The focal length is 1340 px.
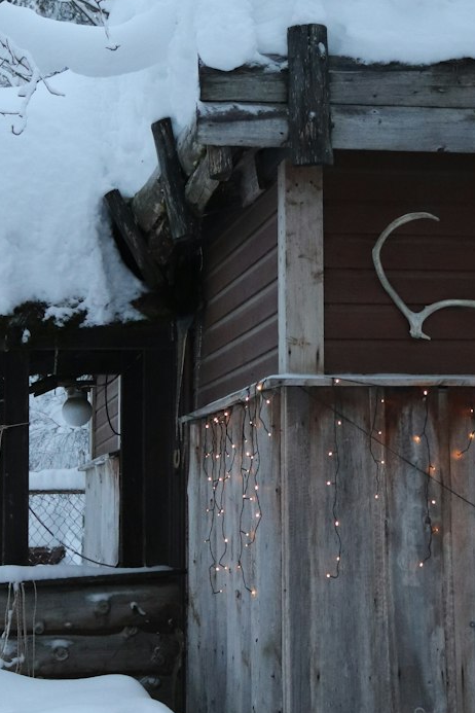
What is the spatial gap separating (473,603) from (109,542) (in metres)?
8.79

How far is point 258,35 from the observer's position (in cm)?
507

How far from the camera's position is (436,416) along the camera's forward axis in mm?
5792

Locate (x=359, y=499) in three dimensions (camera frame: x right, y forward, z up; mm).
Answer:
(512, 5706, -596)

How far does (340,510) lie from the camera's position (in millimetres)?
5697

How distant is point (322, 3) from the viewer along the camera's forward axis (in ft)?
16.9

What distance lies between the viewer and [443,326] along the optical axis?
19.1 ft

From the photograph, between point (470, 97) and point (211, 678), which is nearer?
point (470, 97)

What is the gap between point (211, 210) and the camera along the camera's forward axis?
7.29m

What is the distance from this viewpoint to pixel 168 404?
10.1m

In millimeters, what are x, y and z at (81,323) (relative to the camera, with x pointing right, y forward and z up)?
(-994, 8632, 214)

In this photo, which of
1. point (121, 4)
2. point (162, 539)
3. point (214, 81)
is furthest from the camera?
point (162, 539)

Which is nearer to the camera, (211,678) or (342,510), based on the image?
(342,510)

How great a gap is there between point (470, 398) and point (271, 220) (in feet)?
3.86

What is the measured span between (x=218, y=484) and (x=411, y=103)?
9.27ft

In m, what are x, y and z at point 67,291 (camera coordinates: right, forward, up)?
(-1.08, 8.57, 0.41)

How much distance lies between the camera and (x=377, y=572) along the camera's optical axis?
5729 mm

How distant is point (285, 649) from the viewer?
18.5ft

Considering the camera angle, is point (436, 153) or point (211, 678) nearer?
point (436, 153)

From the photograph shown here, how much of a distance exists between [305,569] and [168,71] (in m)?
2.51

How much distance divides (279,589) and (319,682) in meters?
0.41

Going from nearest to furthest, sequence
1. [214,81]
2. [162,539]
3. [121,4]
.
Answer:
[214,81]
[121,4]
[162,539]

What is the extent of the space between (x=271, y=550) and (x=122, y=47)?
2457mm
